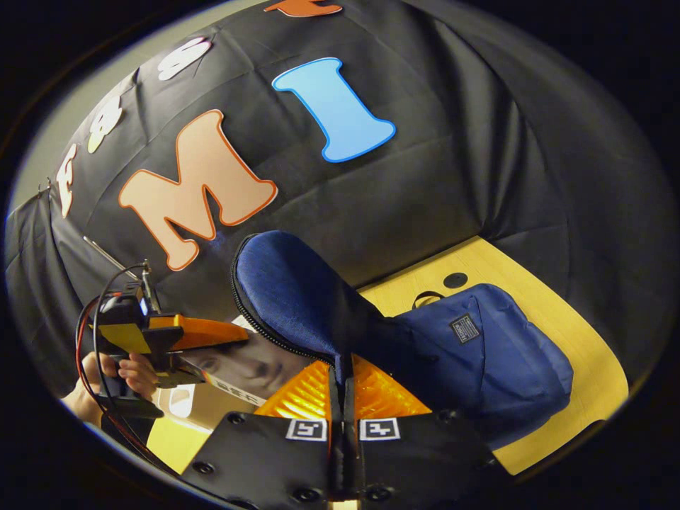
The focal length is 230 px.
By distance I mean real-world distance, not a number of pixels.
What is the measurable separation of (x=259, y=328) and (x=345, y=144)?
44.0 centimetres

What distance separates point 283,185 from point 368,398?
46.9 cm

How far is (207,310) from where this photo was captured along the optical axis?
0.625 metres

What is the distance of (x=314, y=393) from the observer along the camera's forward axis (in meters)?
0.087

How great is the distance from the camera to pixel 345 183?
0.467 m

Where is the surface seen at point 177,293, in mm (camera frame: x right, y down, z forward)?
(-517, 134, 575)

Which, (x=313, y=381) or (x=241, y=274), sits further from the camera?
(x=241, y=274)

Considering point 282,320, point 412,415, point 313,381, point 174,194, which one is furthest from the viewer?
point 174,194

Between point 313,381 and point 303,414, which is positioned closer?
point 303,414

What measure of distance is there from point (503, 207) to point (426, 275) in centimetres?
30.4

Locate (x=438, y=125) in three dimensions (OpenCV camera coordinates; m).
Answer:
(0.217, -0.331, 0.396)

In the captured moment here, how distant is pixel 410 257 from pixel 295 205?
33.0cm

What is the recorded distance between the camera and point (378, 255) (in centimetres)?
56.3

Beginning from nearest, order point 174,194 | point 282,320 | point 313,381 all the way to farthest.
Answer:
point 313,381
point 282,320
point 174,194

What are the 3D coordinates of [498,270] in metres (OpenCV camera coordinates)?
(0.358, 0.036, 0.422)

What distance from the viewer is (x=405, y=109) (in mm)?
382

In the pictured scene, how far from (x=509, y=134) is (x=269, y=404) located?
0.679m

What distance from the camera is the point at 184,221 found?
1.474 ft

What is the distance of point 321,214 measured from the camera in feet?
1.634

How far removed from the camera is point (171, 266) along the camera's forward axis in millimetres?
492

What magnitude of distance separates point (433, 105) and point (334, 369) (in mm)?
563

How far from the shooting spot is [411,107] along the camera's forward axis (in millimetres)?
379

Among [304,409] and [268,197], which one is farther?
[268,197]
